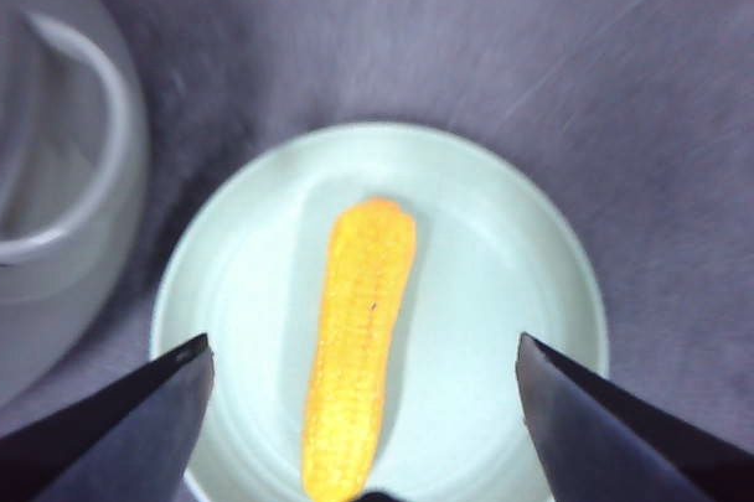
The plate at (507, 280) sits twenty-eight centimetres from the camera.
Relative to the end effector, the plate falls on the right.
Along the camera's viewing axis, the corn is twenty-four centimetres out.
